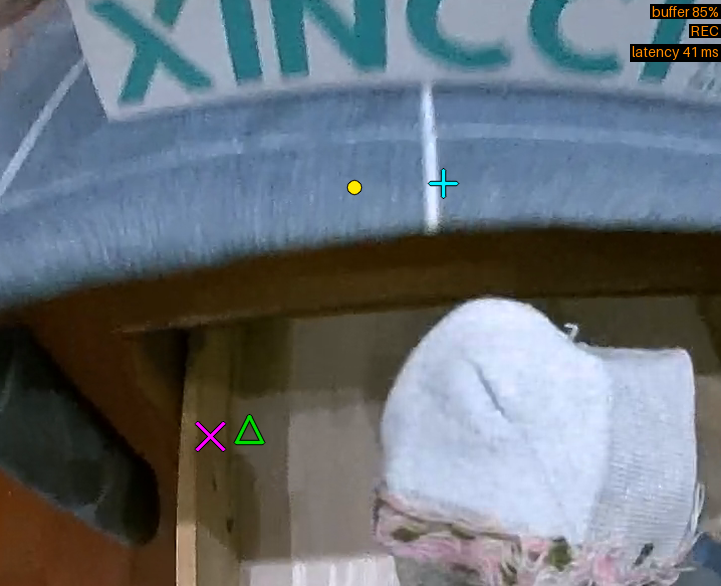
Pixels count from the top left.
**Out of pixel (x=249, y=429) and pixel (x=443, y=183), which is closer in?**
pixel (x=443, y=183)

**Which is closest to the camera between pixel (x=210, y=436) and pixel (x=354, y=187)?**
pixel (x=354, y=187)

